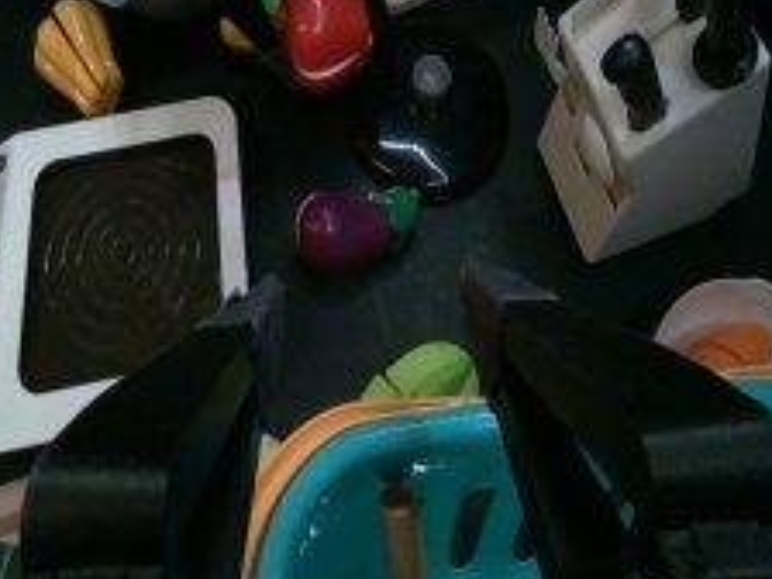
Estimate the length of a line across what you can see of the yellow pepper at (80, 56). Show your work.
True size ≈ 5.5 cm
Endpoints: (36, 71), (111, 46)
Size in pixels = √((111 − 36)² + (71 − 46)²) = 79 px
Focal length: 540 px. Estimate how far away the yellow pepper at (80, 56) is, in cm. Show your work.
Depth = focal length × true size ÷ size in pixels = 540 × 5.5 ÷ 79 = 37.6 cm
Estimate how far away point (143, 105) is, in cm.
41.1
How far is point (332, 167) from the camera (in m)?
0.386
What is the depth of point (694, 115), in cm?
24.4
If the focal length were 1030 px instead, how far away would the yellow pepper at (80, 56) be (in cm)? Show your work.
Depth = focal length × true size ÷ size in pixels = 1030 × 5.5 ÷ 79 = 71.7 cm
